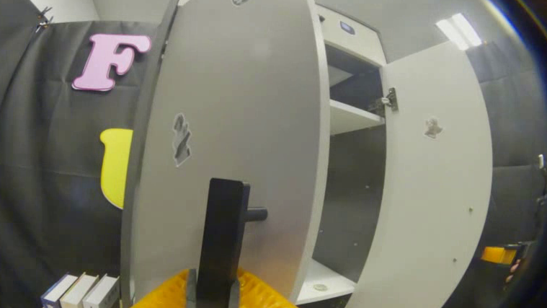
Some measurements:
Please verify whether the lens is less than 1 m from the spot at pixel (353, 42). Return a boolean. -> true
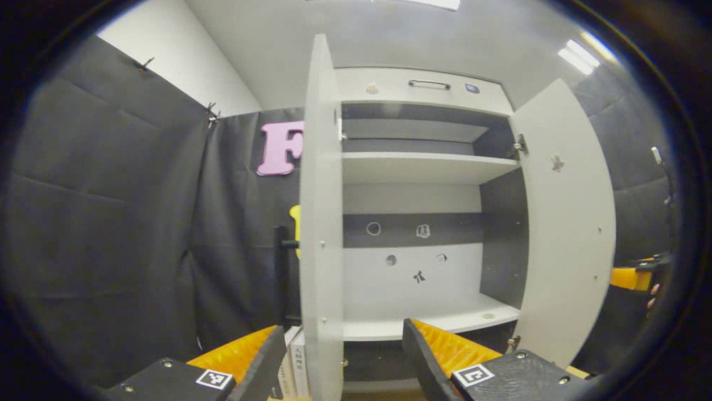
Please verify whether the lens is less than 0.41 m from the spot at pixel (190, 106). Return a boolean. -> false
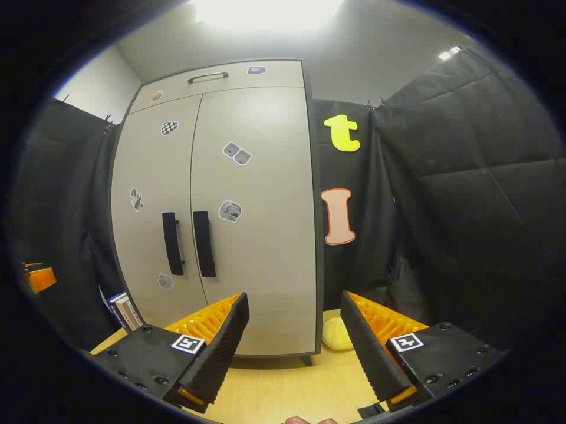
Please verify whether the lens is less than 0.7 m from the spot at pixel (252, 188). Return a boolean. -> true
